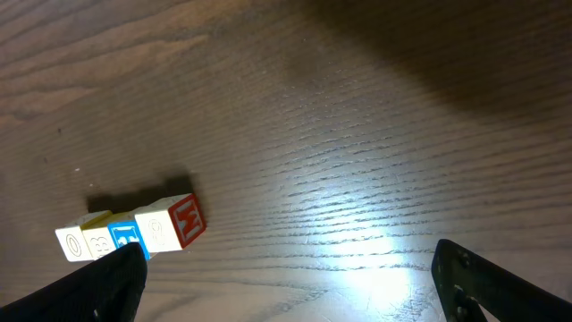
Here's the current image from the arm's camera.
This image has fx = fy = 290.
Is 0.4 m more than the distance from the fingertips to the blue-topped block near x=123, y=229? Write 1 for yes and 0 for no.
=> 1
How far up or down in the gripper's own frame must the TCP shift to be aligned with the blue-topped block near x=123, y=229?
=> Down: 0.058 m.
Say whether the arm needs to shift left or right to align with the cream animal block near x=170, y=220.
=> Left.
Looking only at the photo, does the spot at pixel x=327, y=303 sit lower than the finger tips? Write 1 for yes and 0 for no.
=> 1.
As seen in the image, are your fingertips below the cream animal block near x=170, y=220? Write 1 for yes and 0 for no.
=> 1.
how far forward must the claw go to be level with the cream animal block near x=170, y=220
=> Around 0.081 m.
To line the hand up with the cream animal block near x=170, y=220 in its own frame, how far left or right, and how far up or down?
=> Left: 0.073 m, down: 0.042 m.
